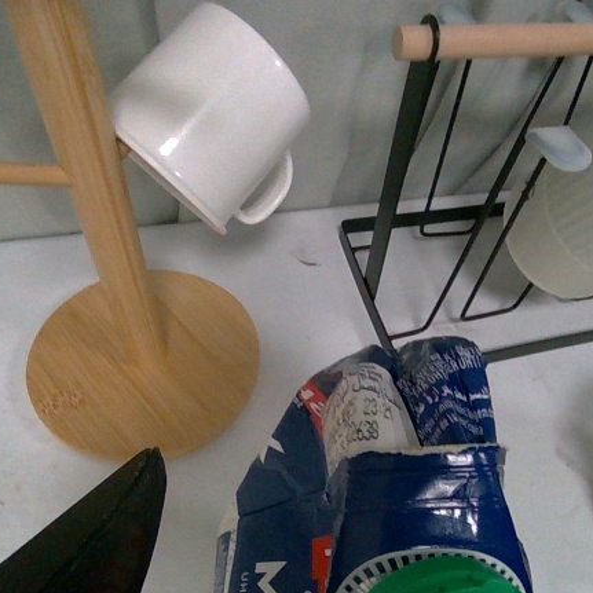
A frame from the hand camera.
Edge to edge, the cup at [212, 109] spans 8.8 centimetres.
